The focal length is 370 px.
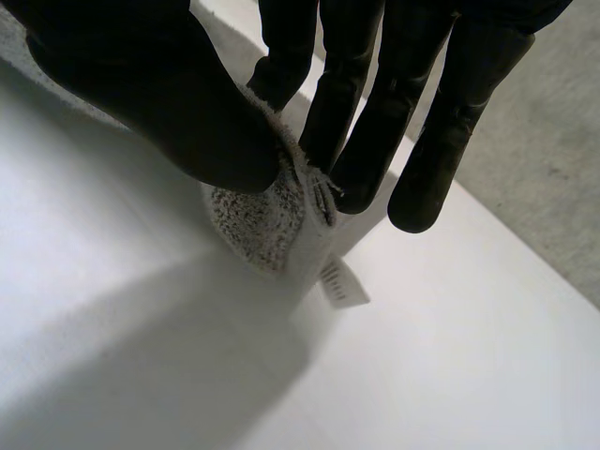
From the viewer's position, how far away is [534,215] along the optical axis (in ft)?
1.918

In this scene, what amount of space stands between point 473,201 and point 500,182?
0.052 m

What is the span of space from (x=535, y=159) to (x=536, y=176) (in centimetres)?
2.6

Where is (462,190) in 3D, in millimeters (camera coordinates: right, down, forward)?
(274, -51, 607)

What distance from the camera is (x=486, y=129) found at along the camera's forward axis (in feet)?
1.923

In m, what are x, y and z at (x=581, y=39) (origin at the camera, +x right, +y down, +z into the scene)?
(0.385, -0.246, 0.495)

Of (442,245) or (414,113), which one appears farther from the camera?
(414,113)

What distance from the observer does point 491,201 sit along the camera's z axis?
612mm

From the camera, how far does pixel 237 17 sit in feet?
1.960

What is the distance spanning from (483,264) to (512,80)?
0.963ft

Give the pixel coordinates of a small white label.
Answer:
(342, 282)

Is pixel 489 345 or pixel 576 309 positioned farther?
pixel 576 309

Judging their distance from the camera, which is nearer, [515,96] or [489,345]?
[489,345]

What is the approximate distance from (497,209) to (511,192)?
0.114ft

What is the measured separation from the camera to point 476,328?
0.368 meters

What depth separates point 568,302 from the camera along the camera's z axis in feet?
1.732

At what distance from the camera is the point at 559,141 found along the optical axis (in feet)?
1.772

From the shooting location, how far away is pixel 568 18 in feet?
1.628
